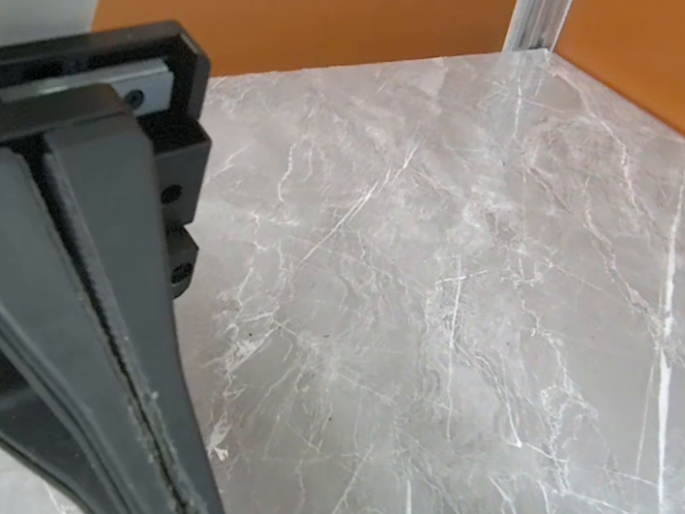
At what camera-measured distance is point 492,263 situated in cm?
46.9

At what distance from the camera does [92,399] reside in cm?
10.0

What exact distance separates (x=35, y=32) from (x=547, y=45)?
803mm

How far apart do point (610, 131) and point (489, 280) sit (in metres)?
0.277

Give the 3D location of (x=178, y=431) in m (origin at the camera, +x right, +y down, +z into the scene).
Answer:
(-0.028, 0.028, 0.106)

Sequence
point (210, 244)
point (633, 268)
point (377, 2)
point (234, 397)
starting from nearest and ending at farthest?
point (234, 397), point (210, 244), point (633, 268), point (377, 2)

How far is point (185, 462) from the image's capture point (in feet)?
0.343

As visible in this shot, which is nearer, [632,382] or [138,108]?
[138,108]

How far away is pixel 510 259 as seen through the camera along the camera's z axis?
18.82 inches

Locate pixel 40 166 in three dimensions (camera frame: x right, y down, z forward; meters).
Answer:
(-0.056, -0.016, 0.114)

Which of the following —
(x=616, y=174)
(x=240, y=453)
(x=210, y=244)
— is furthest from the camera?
(x=616, y=174)

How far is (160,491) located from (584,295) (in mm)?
404

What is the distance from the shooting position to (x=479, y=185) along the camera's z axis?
0.548 meters

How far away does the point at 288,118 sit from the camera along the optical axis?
586 millimetres

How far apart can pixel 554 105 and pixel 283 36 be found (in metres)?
0.277

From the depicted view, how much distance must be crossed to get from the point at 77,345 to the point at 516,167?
0.518 meters

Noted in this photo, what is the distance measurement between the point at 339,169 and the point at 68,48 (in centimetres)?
41.0

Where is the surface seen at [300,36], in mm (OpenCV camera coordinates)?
(-51, -219, 710)

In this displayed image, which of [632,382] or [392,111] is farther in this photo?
[392,111]

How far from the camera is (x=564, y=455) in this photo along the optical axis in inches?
13.93

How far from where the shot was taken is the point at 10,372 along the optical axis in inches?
5.00

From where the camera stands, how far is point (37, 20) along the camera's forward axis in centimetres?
12.4

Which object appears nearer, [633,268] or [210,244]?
[210,244]
